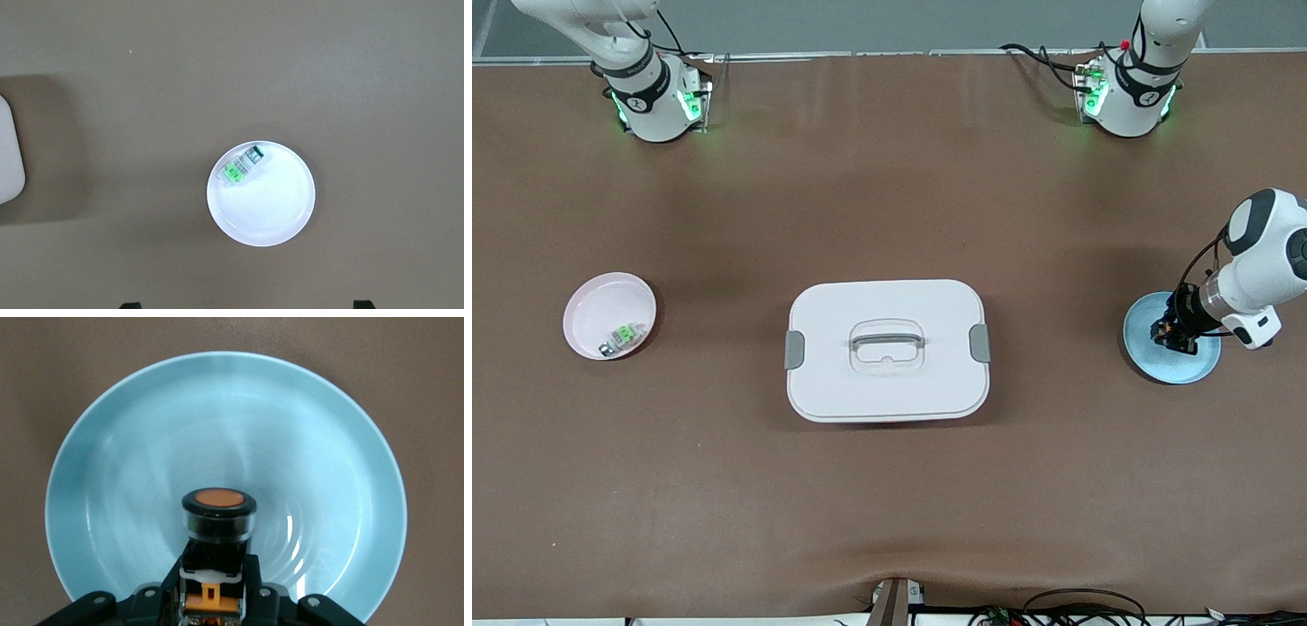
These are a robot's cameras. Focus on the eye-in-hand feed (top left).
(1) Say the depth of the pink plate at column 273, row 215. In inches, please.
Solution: 24.7 inches
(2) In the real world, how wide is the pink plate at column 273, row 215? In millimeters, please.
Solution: 184 millimeters
